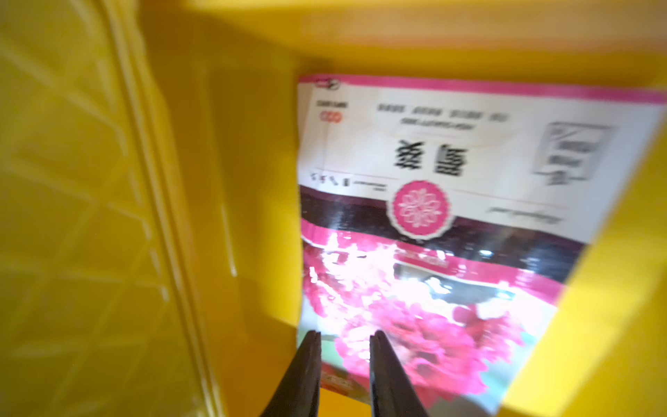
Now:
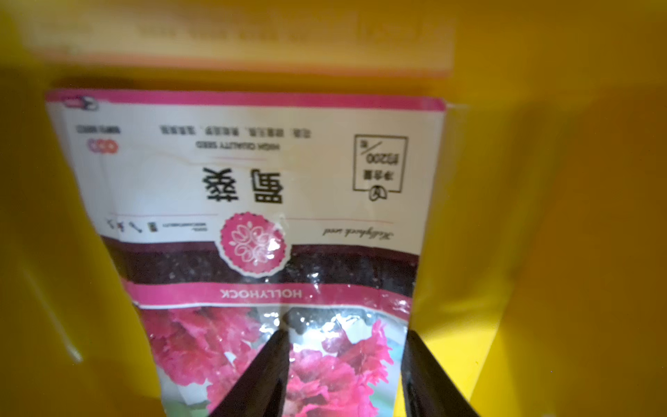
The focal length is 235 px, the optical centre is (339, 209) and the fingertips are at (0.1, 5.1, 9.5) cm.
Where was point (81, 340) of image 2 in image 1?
[240, 261]
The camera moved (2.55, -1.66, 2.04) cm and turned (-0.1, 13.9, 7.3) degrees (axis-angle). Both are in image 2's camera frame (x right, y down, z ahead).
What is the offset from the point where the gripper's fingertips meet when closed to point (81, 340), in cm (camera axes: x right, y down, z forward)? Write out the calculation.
Same point in image 1: (240, 261)
Lens distortion: small
Corrected for the turn = (240, 261) rotated by (0.1, -13.9, -7.3) degrees = (173, 286)
Disparity in x = 173 − 81 = 92 px
Pixels from centre = 173 − 339 = -166 px
Depth = (focal length × move right − pixels from centre × move ahead) ÷ disparity = (235 × 2.55 − (-166) × 2.04) ÷ 92 = (599.25 − (-338.64)) ÷ 92 = 937.89 ÷ 92 = 10.2 cm
Right of the camera ≈ -11.3 cm
Down from the camera ≈ 5.3 cm
From the fingertips = (right, down, depth) − fingertips = (-11.3, 5.3, 10.2) − (0.1, 5.1, 9.5) = (-11.4, 0.2, 0.7) cm
Would the fingertips close on that exact spot? no
